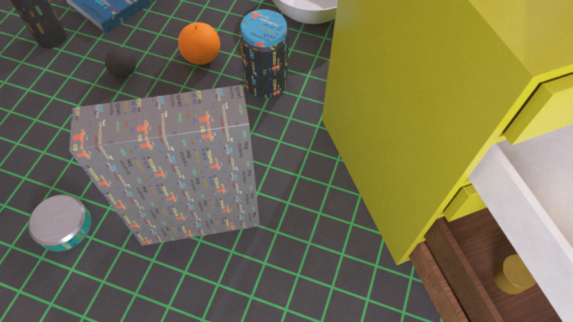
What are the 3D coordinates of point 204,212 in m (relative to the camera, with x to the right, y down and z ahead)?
(-0.117, 0.074, 0.648)

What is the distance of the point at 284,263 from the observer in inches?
27.52

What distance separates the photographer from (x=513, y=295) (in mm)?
580

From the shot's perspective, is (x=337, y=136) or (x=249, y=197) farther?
(x=337, y=136)

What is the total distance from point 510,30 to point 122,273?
1.985 ft

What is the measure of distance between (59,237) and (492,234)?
0.626 m

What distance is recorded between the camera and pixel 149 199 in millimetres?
584

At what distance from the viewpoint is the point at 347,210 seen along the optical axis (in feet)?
2.445

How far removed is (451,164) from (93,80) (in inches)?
27.67

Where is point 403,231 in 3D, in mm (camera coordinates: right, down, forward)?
(163, 99, 634)

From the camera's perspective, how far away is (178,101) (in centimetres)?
49.7

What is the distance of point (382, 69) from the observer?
54.1 centimetres

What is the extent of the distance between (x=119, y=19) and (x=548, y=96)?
85.3cm

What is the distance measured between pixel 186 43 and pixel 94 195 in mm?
320

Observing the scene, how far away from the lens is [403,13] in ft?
1.509

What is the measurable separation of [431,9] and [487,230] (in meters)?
0.347

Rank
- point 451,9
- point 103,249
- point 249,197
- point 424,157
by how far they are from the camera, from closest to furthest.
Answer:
point 451,9 → point 424,157 → point 249,197 → point 103,249

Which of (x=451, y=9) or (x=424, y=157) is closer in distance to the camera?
(x=451, y=9)

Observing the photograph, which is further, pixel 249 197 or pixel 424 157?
pixel 249 197

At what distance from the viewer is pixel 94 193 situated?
755 millimetres

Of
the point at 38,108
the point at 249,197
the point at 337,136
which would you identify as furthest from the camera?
the point at 38,108

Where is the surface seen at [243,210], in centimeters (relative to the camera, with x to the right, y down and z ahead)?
(-6.3, 7.3, 66.7)

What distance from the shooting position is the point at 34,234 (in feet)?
2.234
